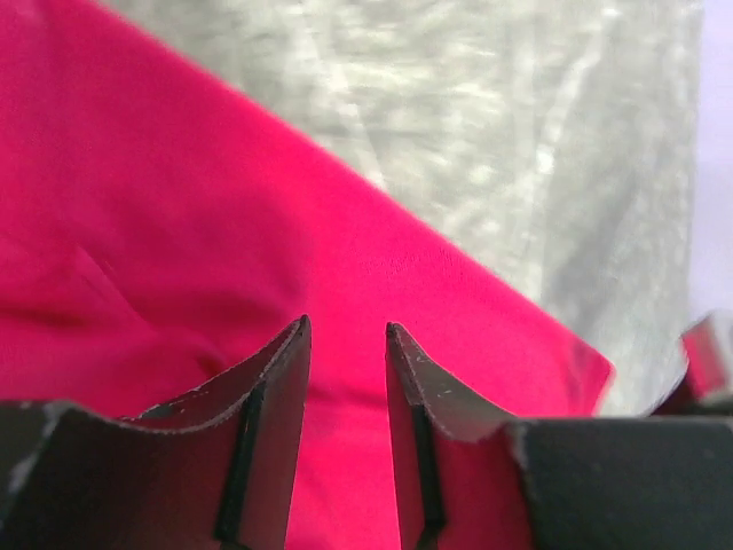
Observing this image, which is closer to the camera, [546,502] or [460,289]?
[546,502]

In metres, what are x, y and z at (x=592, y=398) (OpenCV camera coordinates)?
(0.220, 0.116, 0.429)

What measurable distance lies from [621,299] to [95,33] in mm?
478

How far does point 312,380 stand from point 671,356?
645 millimetres

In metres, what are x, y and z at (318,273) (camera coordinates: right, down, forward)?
(-0.019, -0.002, 0.186)

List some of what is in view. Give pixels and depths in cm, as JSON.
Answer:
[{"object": "red fabric", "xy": [172, 229], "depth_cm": 14.4}]

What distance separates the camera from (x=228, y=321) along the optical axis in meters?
0.165

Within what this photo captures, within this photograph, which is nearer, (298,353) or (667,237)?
(298,353)

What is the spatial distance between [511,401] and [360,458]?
15.4cm

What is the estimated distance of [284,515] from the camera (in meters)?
0.114

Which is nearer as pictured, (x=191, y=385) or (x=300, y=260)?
(x=191, y=385)

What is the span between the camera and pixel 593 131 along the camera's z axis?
347mm

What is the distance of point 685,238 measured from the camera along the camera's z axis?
585mm

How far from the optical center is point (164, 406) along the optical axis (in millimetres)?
78

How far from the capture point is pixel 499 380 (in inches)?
12.13

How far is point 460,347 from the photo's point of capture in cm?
26.9

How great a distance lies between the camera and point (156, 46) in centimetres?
13.5

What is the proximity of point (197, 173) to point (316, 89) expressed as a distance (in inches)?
2.42
